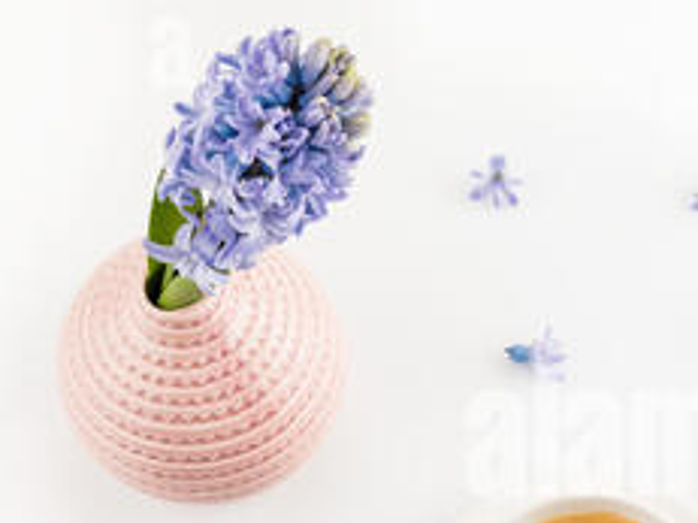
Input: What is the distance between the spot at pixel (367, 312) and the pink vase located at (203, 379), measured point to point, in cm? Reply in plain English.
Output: The pink vase located at (203, 379) lies at a distance from the spot at pixel (367, 312) of about 11.4 centimeters.
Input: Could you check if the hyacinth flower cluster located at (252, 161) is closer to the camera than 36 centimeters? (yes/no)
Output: no
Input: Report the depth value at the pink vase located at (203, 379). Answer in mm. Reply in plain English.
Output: The pink vase located at (203, 379) has a depth from the camera of 741 millimeters.
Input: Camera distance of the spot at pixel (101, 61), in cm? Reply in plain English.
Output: The spot at pixel (101, 61) is at a depth of 84.7 centimeters.
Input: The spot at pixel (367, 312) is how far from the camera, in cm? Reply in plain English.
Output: The z-distance from the camera to the spot at pixel (367, 312) is 83.9 centimeters.
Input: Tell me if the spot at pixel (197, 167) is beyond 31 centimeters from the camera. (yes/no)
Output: yes
